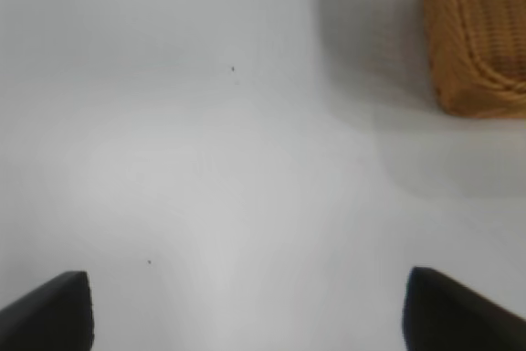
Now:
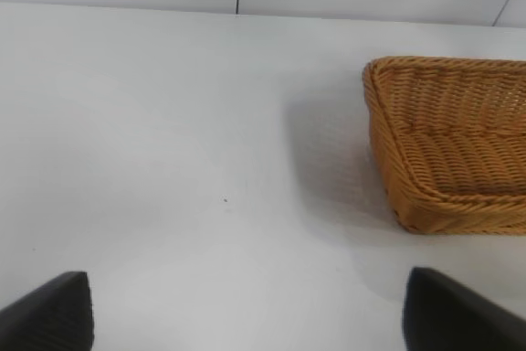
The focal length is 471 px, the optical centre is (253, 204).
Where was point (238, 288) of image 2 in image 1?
[247, 179]
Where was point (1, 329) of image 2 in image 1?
on the gripper
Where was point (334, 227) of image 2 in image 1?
[362, 106]
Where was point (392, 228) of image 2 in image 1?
[430, 110]
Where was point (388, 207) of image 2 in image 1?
[429, 82]
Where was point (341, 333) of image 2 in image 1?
[359, 233]
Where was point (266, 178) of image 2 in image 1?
[284, 41]
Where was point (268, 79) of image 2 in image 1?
out of view
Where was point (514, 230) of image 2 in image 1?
out of view
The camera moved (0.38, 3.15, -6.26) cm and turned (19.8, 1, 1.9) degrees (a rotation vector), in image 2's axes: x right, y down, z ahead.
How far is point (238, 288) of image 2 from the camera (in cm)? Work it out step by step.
Match in image 1: (247, 179)
Lens distortion: small
With the camera's turn undone = (247, 179) rotated by (-19.8, -1, -1.9) degrees = (240, 346)
Disparity in y = 346 - 288 = 58 px
Pixels from centre = 346 - 204 = 142 px
Depth = (focal length * move down - pixels from centre * move ahead) / disparity = (471 * 3.15 - 142 * (-6.26)) / 58 = (1483.65 - (-888.92)) / 58 = 2372.57 / 58 = 40.9 cm
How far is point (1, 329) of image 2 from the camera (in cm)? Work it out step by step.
Match in image 1: it moves with the camera, so can't triangulate
Depth ~ 8.8 cm
